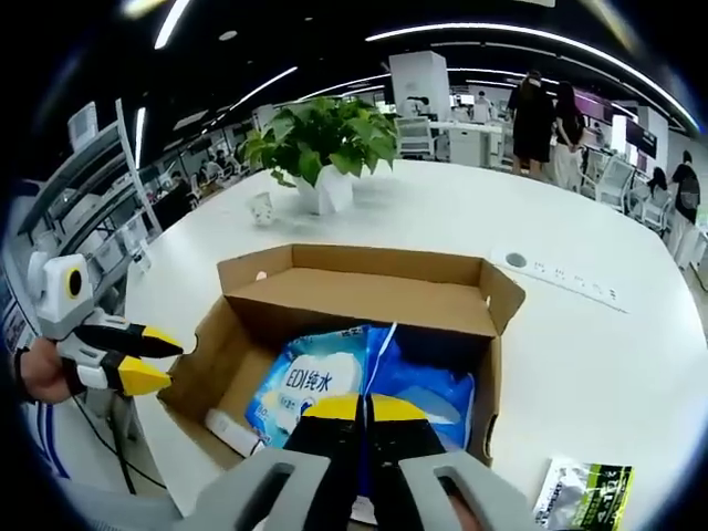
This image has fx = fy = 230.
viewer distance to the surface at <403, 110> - 396.1 centimetres
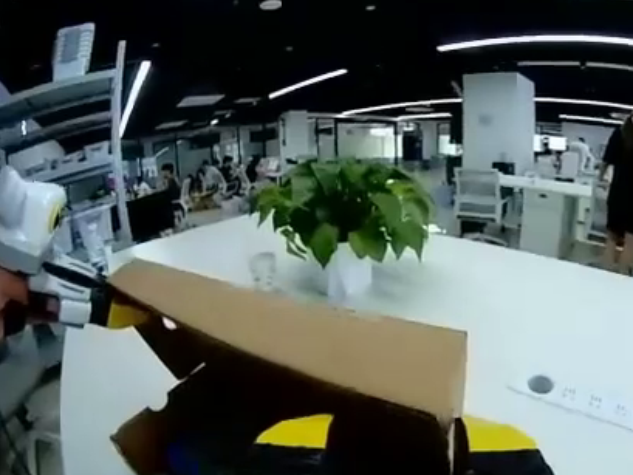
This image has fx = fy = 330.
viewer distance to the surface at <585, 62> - 307.6 centimetres
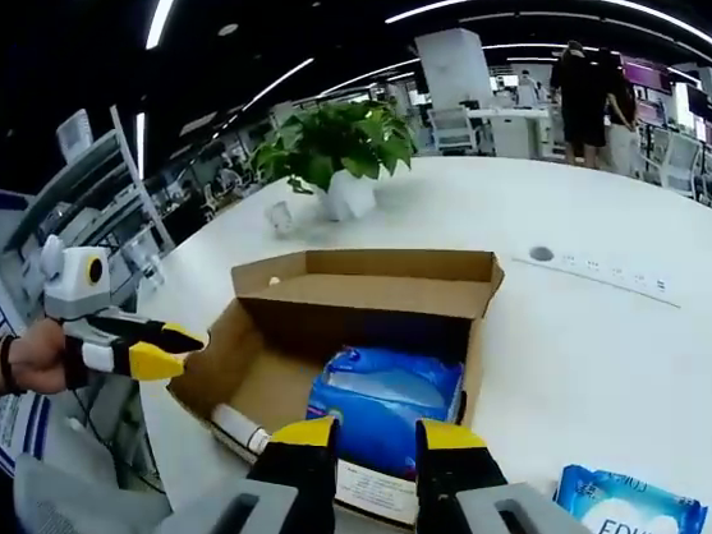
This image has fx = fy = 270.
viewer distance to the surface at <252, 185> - 498.9 centimetres
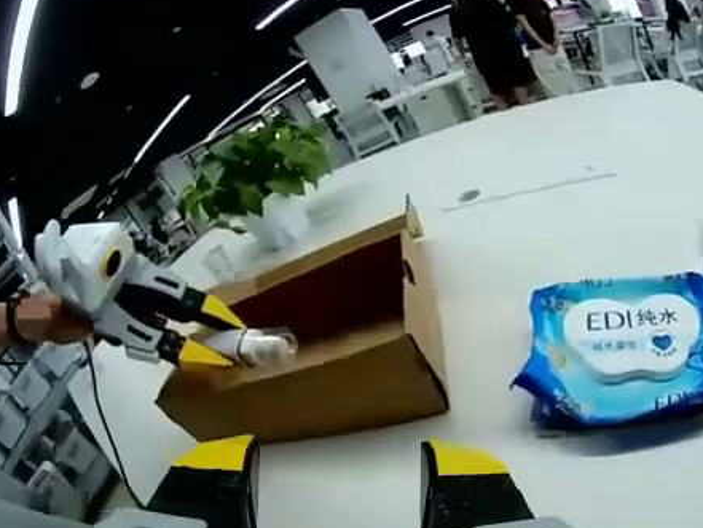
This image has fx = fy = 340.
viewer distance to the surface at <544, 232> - 35.9 centimetres
